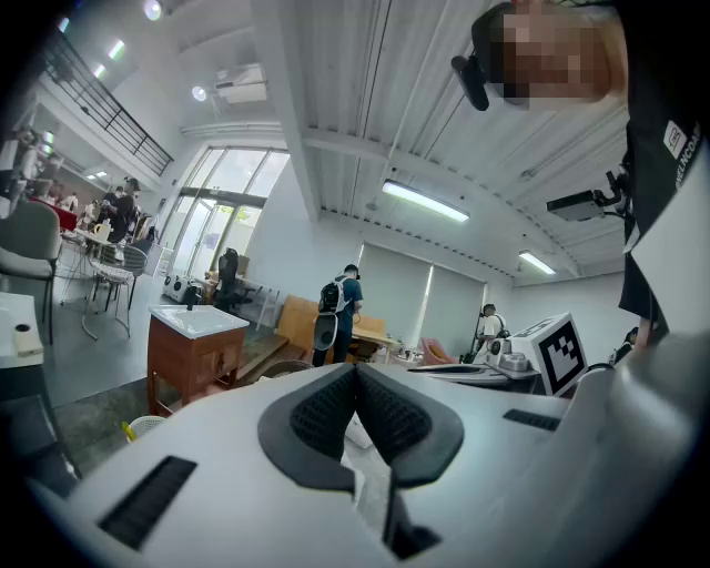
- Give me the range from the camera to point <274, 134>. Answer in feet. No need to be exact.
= 12
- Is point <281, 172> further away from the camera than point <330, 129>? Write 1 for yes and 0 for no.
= 1
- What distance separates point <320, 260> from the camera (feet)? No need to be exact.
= 12
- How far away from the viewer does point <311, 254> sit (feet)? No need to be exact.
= 12
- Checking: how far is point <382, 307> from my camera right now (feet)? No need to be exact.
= 12
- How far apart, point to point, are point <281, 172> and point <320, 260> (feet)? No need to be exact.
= 9
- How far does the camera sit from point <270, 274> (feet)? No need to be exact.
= 11
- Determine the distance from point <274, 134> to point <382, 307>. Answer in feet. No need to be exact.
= 18
